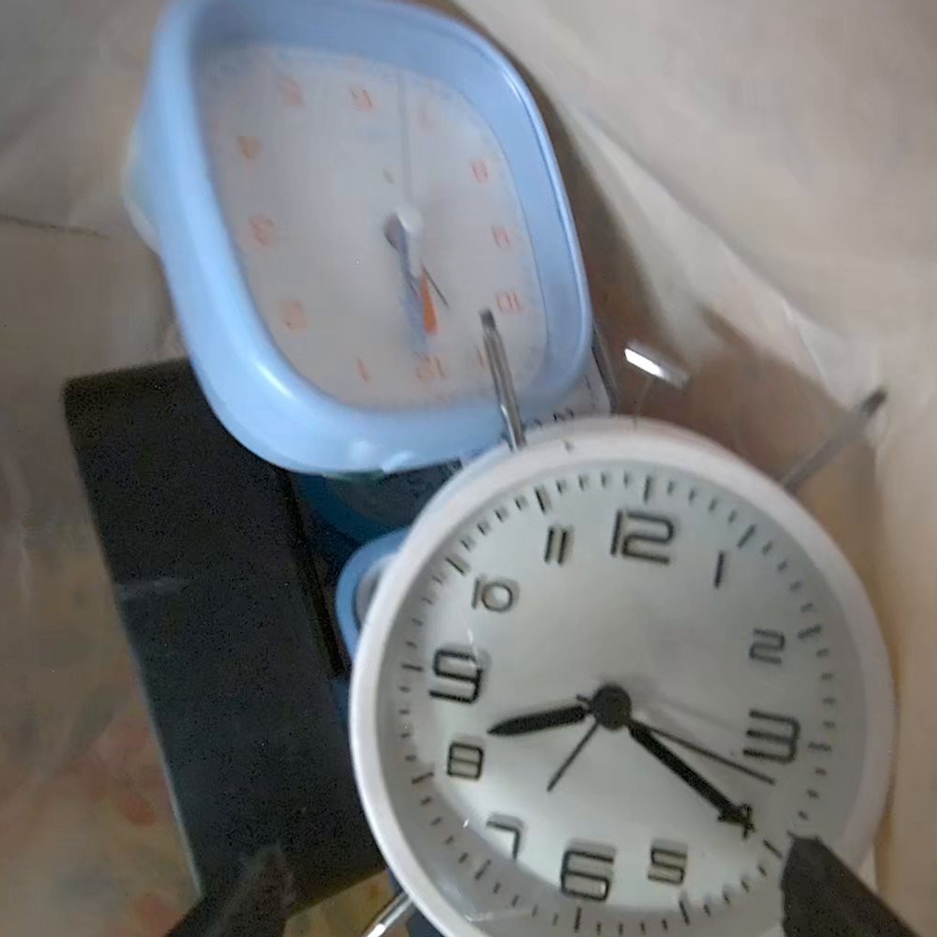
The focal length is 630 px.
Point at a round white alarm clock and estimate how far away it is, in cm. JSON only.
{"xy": [619, 712], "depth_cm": 12.6}
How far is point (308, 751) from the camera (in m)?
0.162
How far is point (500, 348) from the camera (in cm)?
13.3
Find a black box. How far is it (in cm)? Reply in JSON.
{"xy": [212, 607], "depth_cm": 16.1}
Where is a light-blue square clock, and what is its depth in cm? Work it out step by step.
Position in the image: (367, 229)
Edges: (161, 259), (560, 171)
Span in the image = sqrt((560 - 161)^2 + (259 - 171)^2) = 409 px
Real span ≈ 8.8 cm
Distance = focal length * real span / span in the image = 630 * 8.8 / 409 = 13.6 cm
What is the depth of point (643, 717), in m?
0.126
